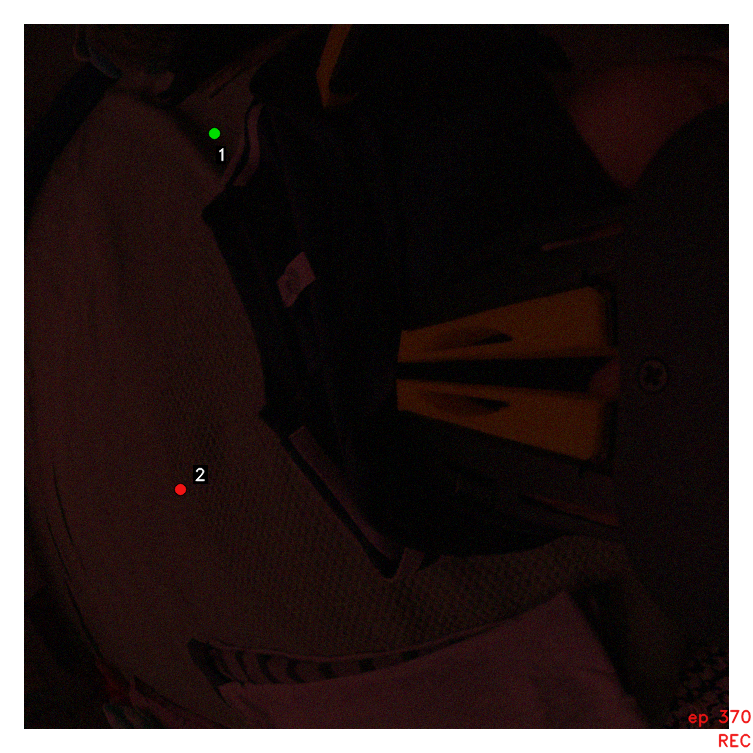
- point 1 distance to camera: 10.7 in
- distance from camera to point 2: 9.9 in
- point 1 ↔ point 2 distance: 15.2 in
